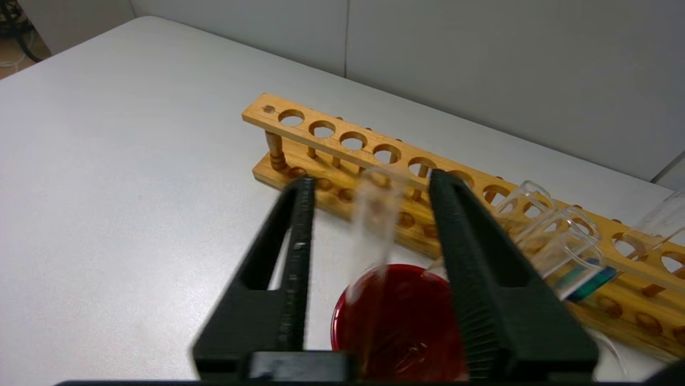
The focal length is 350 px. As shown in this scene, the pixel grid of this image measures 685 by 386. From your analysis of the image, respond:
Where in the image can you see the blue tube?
(580, 279)

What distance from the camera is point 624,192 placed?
0.381 meters

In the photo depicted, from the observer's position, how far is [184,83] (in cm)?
47.1

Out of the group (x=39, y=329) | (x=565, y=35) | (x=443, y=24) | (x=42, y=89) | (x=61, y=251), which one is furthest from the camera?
(x=42, y=89)

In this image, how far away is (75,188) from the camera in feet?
1.128

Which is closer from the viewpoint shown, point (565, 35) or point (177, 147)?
point (565, 35)

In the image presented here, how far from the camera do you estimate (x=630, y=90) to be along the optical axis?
1.133 ft

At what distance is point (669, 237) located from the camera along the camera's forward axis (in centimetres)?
20.8

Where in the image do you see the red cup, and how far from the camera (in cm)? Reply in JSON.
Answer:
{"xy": [398, 322], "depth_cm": 22.5}

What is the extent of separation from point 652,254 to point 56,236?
0.465 metres

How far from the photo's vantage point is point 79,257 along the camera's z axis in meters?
0.295

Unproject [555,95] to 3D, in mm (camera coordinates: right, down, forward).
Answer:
(233, -113, 383)

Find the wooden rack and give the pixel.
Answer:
(332, 136)

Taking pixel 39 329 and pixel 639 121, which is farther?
pixel 639 121

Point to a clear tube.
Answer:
(375, 224)

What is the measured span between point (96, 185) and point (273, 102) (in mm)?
205

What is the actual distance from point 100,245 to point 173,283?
0.264 ft

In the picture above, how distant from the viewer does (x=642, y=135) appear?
36.7 centimetres

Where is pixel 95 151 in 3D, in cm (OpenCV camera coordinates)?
(-27.3, -4.9, 37.8)

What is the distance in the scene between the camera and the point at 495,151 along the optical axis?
412mm

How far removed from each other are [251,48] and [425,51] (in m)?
0.272
